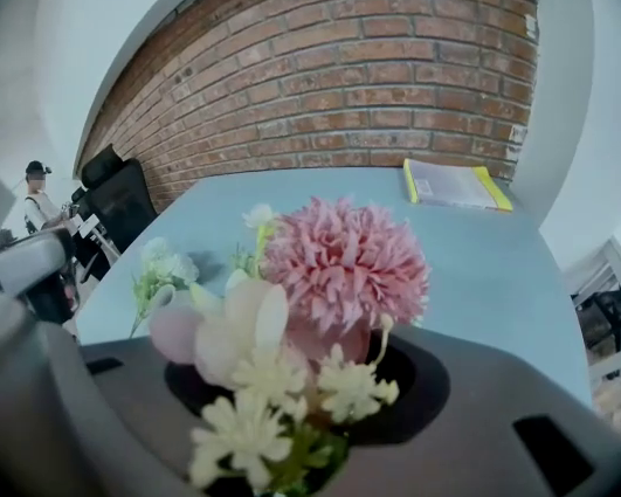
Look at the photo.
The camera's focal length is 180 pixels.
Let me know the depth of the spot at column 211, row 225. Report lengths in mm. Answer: 452 mm
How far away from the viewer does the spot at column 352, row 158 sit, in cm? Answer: 50.2 cm
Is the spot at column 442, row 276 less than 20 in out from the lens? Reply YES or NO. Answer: YES
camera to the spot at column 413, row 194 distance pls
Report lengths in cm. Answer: 35.8 cm
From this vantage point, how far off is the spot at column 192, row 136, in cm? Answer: 58.5 cm
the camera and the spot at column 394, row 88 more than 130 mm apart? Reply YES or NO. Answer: YES
